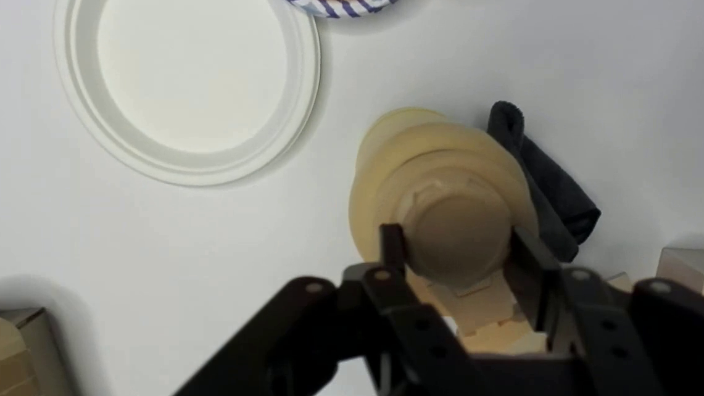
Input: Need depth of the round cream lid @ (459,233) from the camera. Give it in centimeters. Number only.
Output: 15.2
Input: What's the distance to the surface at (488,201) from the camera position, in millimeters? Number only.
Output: 150
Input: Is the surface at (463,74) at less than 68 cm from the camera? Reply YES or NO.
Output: YES
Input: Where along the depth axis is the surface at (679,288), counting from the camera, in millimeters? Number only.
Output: 113
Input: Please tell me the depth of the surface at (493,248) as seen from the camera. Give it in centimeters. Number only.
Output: 15.2
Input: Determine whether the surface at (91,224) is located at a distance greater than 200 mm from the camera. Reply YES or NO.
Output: YES
